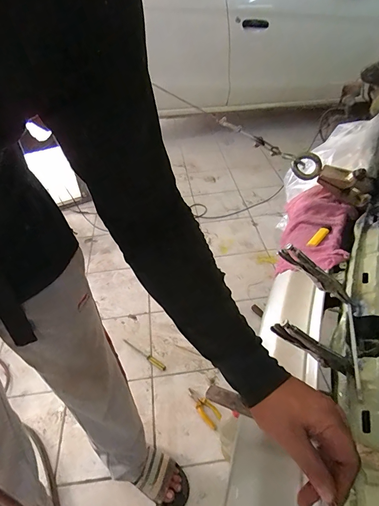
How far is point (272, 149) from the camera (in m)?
0.791
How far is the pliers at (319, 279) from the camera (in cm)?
56.7
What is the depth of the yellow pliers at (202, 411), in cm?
113.1
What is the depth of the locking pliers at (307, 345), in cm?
48.2
